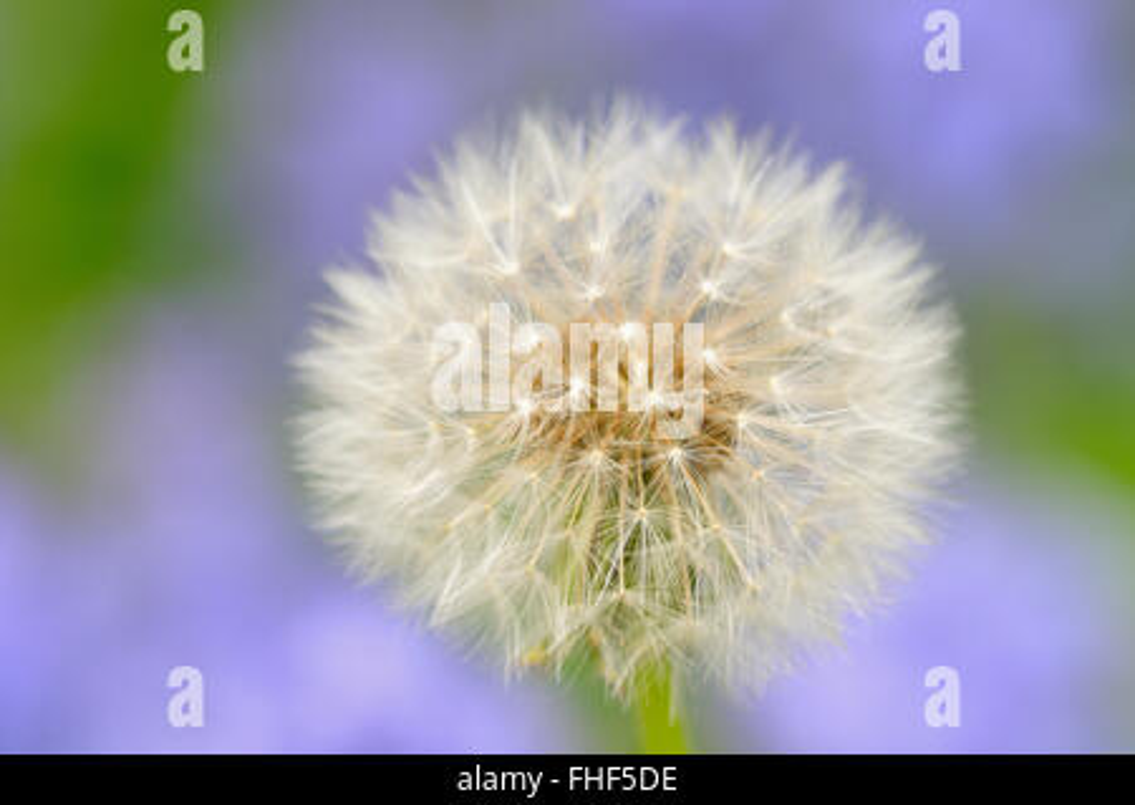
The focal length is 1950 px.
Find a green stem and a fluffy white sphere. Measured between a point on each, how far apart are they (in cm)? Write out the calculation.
Green stem: pixel (659, 715), depth ≈ 12.6 cm
Fluffy white sphere: pixel (614, 478), depth ≈ 12.8 cm
Gap in the image plane ≈ 1.6 cm
Depth gap = 12.8 − 12.6 = 0.2 cm
Straight-line distance = √(gap in the image plane² + depth gap²) = √(1.6² + 0.2²) = 1.6 cm
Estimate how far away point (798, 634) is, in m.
0.133
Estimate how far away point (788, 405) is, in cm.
13.3
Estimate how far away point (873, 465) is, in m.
0.135
